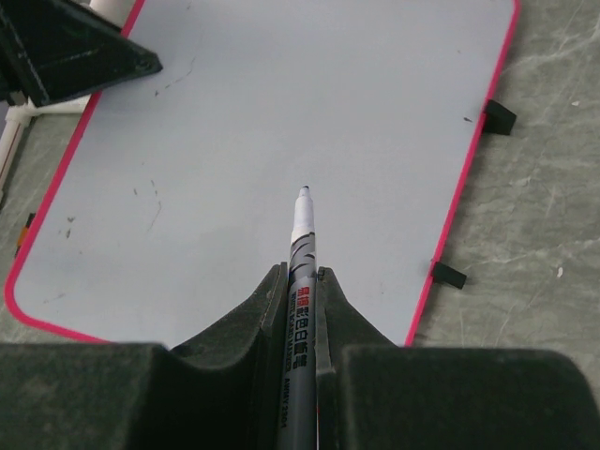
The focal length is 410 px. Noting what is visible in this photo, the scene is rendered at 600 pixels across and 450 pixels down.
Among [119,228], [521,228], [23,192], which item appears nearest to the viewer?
[119,228]

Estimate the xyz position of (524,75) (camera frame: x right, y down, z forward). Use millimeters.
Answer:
(214, -143, 374)

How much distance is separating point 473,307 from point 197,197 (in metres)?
0.245

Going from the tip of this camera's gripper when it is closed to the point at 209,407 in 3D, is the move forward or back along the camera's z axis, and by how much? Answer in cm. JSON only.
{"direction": "back", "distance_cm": 9.8}

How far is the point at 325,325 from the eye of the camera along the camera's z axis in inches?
3.53

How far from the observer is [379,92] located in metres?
0.322

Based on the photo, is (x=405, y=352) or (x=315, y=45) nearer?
(x=405, y=352)

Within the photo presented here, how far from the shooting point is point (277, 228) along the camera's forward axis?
0.311 meters

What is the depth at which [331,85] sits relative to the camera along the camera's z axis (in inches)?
12.53

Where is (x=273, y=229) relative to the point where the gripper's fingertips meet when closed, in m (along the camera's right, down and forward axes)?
(-0.021, -0.015, 0.161)

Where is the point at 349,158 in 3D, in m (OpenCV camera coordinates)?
(0.040, -0.053, 0.324)

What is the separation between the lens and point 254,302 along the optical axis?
10.4 centimetres

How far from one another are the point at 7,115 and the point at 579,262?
84.2 centimetres

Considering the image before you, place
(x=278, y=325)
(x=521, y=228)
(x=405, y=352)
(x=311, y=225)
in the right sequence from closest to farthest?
1. (x=405, y=352)
2. (x=278, y=325)
3. (x=311, y=225)
4. (x=521, y=228)

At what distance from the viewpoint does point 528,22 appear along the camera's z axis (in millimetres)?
386

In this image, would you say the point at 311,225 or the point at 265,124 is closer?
the point at 311,225

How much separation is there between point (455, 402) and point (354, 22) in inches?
13.41

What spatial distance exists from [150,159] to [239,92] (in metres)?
0.085

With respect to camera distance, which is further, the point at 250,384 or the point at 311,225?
the point at 311,225

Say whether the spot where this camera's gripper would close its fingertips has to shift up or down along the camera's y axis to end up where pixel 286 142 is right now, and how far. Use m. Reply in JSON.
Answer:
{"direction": "up", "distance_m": 0.083}

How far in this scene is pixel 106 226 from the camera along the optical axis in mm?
299

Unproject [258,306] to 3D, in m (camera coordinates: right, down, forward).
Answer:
(-0.010, 0.020, 0.103)

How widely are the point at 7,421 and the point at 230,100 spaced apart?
1.011 ft

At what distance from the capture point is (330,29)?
0.320 m

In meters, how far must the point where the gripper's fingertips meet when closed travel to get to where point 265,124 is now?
0.196

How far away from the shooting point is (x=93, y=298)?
288 millimetres

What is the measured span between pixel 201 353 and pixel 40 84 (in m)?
0.262
